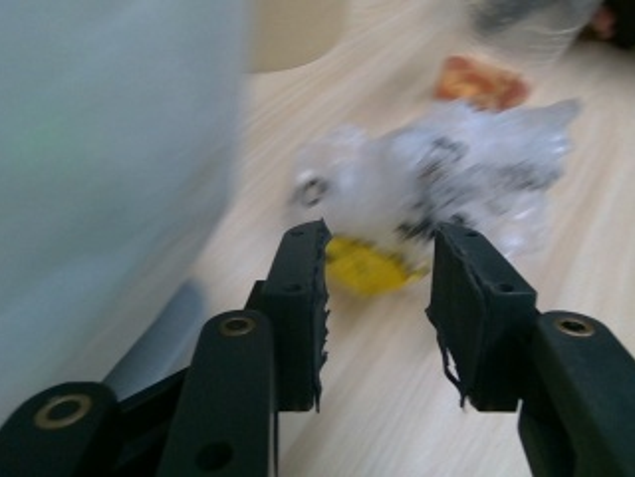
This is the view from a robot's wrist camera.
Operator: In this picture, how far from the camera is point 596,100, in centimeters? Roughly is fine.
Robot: About 30 centimeters.
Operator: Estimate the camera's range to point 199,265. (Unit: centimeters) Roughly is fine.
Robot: About 19 centimeters.
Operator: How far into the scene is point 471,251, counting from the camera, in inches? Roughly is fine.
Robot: About 4 inches.
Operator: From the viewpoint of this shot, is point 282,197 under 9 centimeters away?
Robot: No.
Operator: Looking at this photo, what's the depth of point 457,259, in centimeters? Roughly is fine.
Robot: About 9 centimeters.
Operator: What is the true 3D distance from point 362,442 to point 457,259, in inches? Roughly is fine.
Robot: About 4 inches.
